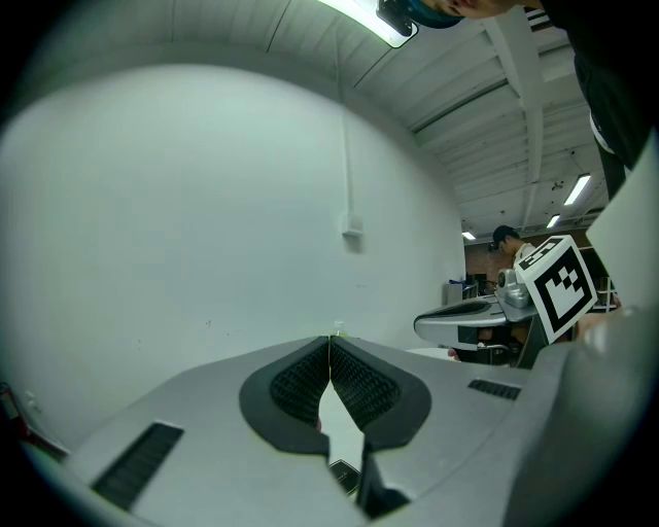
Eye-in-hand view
Input: Could you estimate how far the spot at x=263, y=133 is from the camera? (Unit: mm) Answer in JSON.
Output: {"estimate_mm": 523}
Input: What depth would a depth sensor at the camera report for the spot at x=416, y=218? (Unit: mm) Answer in JSON.
Output: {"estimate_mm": 1034}
Input: Estimate depth: the spot at x=288, y=317. (Unit: mm) Answer in JSON.
Output: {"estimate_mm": 523}
Input: Which lies at the greater depth: the spot at x=367, y=387 or the spot at x=191, y=296? Answer in JSON.
Output: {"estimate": "spot at x=191, y=296"}
Input: what's the real distance the spot at x=367, y=387 to the spot at x=263, y=133
(Unit: mm) Answer in JSON.
Output: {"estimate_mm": 818}
Input: Distance, the spot at x=418, y=128 to the spot at x=416, y=218? (Unit: mm) Answer in JSON.
Output: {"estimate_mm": 1178}
Input: The spot at x=207, y=215 nearer to the lens than the spot at x=418, y=128? Answer in JSON.
Output: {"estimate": true}
